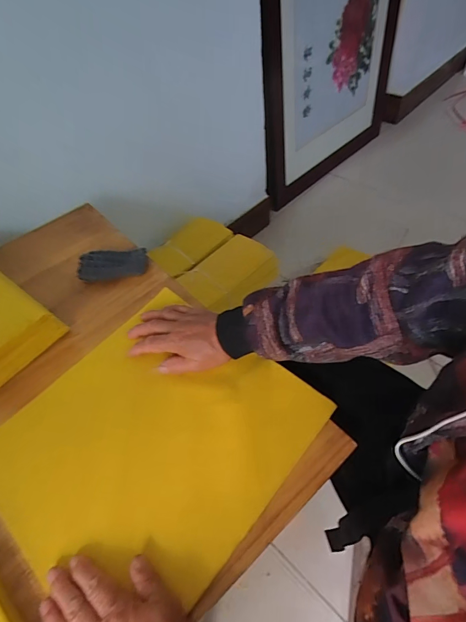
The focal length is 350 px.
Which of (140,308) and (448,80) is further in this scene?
(448,80)

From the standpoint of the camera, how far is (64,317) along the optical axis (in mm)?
514

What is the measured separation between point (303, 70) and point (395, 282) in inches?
42.30

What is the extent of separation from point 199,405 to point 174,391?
3.5 cm

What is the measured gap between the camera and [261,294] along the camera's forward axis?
0.417 meters

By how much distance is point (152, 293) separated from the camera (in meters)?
0.540

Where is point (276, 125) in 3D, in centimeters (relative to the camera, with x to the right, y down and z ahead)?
(13.6, -58.3, 110.4)

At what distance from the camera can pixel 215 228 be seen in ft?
3.205

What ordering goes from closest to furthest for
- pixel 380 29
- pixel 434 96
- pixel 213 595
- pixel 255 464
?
pixel 213 595 < pixel 255 464 < pixel 380 29 < pixel 434 96

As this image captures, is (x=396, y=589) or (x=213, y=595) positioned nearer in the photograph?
(x=396, y=589)

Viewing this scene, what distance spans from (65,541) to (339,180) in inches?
61.23

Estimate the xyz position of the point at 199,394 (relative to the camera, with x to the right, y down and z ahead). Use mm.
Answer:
(-41, 101, 424)

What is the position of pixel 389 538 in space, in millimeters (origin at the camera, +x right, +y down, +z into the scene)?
(129, 187, 289)

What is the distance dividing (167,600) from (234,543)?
2.83 inches

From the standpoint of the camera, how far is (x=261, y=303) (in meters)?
0.401

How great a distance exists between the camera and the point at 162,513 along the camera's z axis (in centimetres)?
35.4

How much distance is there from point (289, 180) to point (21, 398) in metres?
1.197

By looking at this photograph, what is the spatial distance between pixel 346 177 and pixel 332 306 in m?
1.377

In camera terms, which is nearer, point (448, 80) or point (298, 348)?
point (298, 348)

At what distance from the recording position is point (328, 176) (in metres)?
1.489

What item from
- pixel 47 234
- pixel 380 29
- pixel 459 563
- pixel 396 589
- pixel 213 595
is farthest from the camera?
pixel 380 29

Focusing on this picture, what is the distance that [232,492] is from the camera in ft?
1.189

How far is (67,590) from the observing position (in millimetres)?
311
